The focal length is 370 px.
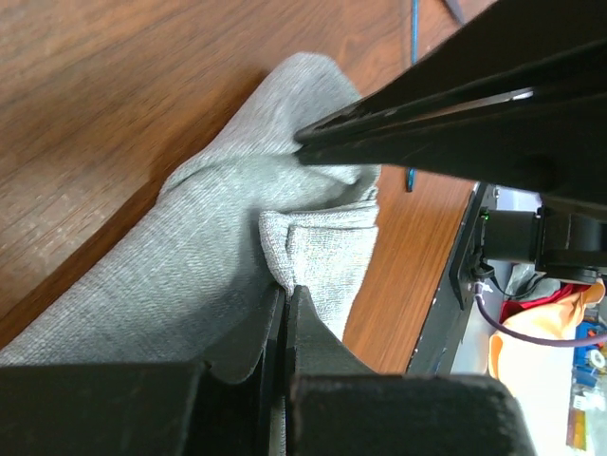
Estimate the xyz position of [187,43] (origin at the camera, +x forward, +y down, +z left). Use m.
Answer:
(0.124, -0.063, 0.041)

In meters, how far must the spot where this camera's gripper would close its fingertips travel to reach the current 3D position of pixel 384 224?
0.131

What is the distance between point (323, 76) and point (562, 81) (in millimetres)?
95

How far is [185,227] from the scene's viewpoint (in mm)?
117

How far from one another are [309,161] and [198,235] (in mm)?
44

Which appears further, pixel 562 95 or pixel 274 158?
pixel 274 158

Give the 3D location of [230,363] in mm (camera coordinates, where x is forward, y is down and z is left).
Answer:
(73, 26, 16)

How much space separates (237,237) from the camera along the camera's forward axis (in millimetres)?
135

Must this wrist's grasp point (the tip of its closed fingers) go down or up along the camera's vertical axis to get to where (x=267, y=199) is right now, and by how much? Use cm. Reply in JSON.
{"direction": "up", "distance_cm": 3.7}

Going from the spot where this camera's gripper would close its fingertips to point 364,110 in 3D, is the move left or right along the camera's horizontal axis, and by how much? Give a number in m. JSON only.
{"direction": "right", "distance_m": 0.023}

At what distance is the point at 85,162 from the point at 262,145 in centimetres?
5.1

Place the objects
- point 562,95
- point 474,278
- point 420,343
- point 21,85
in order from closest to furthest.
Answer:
point 562,95 < point 21,85 < point 420,343 < point 474,278

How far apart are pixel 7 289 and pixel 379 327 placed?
8.88 inches

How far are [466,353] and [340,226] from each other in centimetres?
41.0

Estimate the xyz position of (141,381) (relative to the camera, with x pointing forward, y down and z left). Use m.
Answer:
(0.032, 0.013, 0.015)

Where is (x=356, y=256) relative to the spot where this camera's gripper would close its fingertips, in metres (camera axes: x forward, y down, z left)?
(0.022, -0.013, -0.030)

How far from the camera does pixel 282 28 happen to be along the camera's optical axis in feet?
0.527

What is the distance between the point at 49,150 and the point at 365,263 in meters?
0.129

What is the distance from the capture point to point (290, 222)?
0.474 ft

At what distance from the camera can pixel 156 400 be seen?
0.031 metres

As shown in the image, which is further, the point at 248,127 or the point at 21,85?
the point at 248,127

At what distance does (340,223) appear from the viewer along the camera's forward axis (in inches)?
6.33

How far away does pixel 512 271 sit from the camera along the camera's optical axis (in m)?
0.714

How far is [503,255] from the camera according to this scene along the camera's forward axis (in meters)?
0.438

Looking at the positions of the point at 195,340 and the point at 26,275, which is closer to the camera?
the point at 26,275

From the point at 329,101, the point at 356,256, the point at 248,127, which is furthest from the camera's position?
the point at 356,256

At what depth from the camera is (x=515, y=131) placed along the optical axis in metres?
0.072
